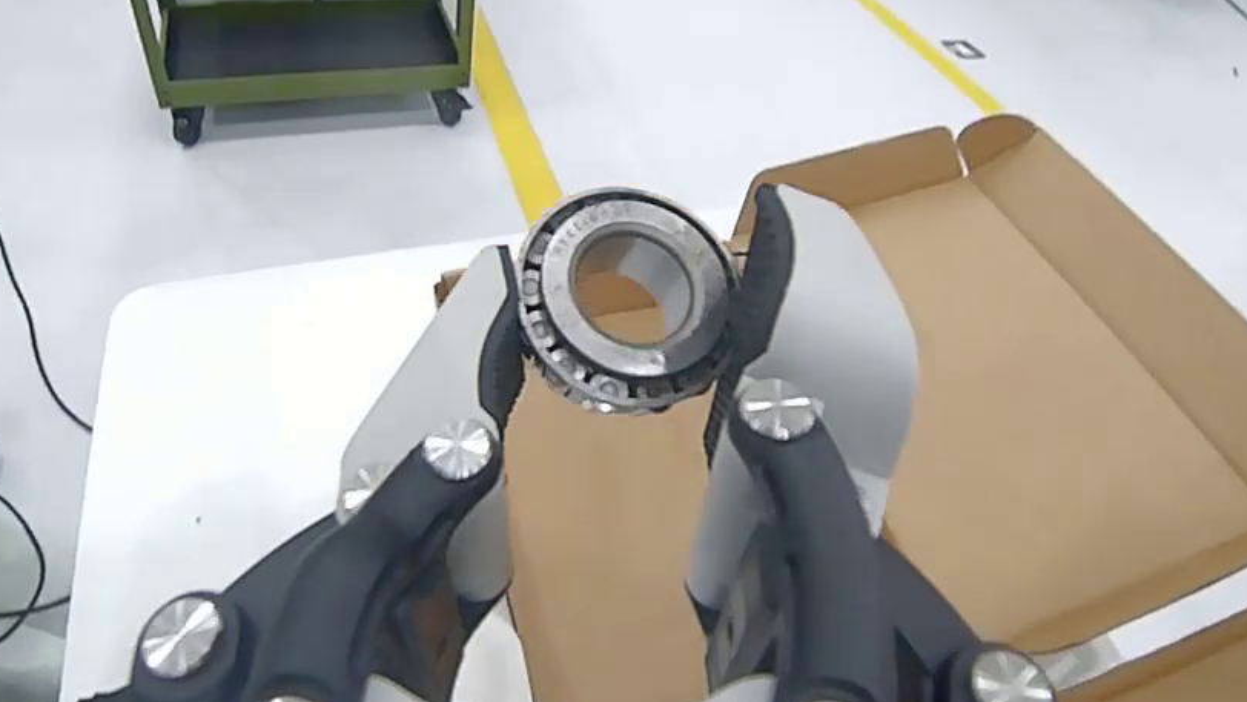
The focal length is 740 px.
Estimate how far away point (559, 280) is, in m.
0.116
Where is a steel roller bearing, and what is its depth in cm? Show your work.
Pixel: (647, 238)
Edges: (615, 410), (634, 191)
Size in the image = √((634 - 615)² + (410 - 191)²) = 220 px
Real size ≈ 3.6 cm
Depth = focal length · real size / size in the image = 740 · 3.6 / 220 = 12.1 cm
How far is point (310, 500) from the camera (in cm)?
45.0
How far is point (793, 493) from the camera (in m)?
0.078
